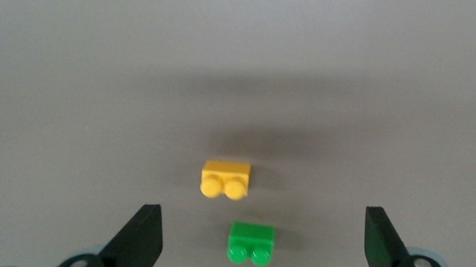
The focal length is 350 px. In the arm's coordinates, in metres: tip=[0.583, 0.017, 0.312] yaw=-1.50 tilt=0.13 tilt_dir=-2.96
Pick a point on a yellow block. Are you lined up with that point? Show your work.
Yellow block: at (222, 176)
Going straight down, the gripper lands at: (276, 79)
Error right in the picture ~ -0.075 m
Error up in the picture ~ -0.123 m
Picture right, in the arm's axes = (cos(yaw), sin(yaw)) = (cos(-1.50), sin(-1.50)) = (0.071, -0.997)
Picture up, in the arm's axes = (-sin(yaw), cos(yaw)) = (0.997, 0.071)
Move = error right * picture right + error up * picture up = -0.075 * (0.071, -0.997) + (-0.123) * (0.997, 0.071) = (-0.128, 0.066) m
New position = tip + move = (0.583, 0.017) + (-0.128, 0.066) = (0.455, 0.083) m
Length of the move = sqrt((-0.128)**2 + 0.066**2) = 0.144 m
Lined up (within 0.02 m)? 0.144 >= 0.02, so no
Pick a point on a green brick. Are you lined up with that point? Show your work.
Green brick: at (251, 241)
Going straight down, the gripper lands at: (276, 79)
Error right in the picture ~ -0.040 m
Error up in the picture ~ -0.222 m
Picture right, in the arm's axes = (cos(yaw), sin(yaw)) = (cos(-1.50), sin(-1.50)) = (0.071, -0.997)
Picture up, in the arm's axes = (-sin(yaw), cos(yaw)) = (0.997, 0.071)
Move = error right * picture right + error up * picture up = -0.040 * (0.071, -0.997) + (-0.222) * (0.997, 0.071) = (-0.224, 0.024) m
New position = tip + move = (0.583, 0.017) + (-0.224, 0.024) = (0.359, 0.041) m
Length of the move = sqrt((-0.224)**2 + 0.024**2) = 0.225 m
Lined up (within 0.02 m)? 0.225 >= 0.02, so no
